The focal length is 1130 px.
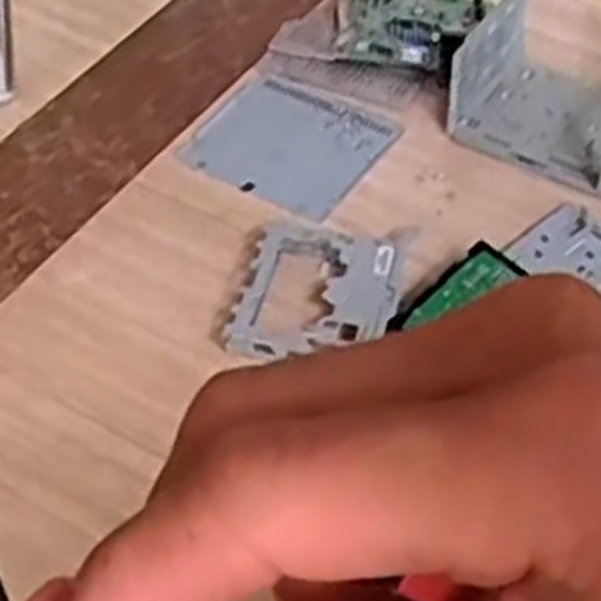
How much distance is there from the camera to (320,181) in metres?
1.072

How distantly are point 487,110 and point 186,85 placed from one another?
1.011 feet

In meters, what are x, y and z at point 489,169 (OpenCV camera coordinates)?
(0.177, -0.122, 1.059)

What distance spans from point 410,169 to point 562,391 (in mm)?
943

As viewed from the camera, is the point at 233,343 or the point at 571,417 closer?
the point at 571,417

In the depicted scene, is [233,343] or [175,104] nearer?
[233,343]

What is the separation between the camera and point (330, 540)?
14.2 centimetres

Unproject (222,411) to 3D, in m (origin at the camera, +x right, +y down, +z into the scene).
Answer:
(-0.011, 0.016, 0.168)

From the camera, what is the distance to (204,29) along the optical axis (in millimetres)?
1226

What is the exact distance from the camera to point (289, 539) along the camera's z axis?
0.143 meters

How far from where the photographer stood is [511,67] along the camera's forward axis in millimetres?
1107

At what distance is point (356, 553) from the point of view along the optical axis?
142 millimetres

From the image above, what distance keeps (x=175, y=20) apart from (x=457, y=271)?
470 millimetres

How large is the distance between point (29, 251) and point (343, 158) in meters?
0.300

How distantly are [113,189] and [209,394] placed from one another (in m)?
0.943

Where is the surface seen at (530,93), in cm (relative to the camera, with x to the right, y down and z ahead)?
(22.3, -20.0, 109.8)

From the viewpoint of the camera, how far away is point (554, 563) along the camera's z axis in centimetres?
13.9

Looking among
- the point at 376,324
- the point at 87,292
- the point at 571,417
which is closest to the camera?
the point at 571,417

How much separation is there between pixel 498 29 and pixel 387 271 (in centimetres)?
28.8

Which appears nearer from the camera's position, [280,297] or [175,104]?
[280,297]

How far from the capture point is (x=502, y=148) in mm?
1077

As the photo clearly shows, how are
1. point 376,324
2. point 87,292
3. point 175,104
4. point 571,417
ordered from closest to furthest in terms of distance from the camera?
point 571,417 < point 376,324 < point 87,292 < point 175,104

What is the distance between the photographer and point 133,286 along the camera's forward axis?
1026 millimetres
